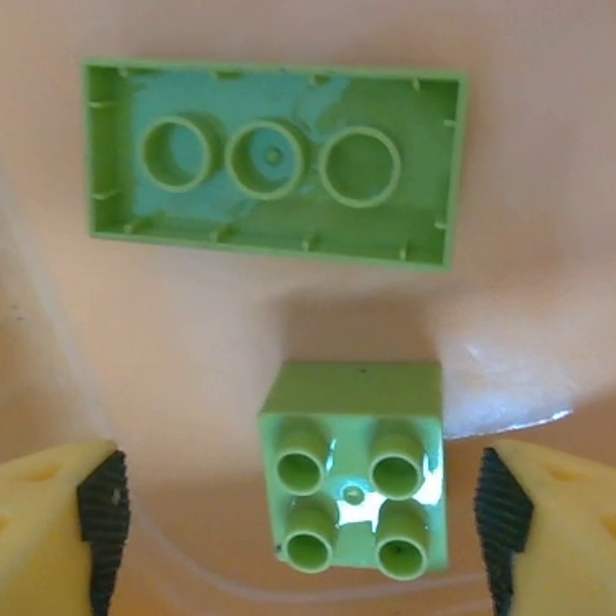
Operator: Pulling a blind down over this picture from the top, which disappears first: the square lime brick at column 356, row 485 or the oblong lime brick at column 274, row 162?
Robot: the oblong lime brick
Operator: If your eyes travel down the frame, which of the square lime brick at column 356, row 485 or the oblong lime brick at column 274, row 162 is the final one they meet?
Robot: the square lime brick
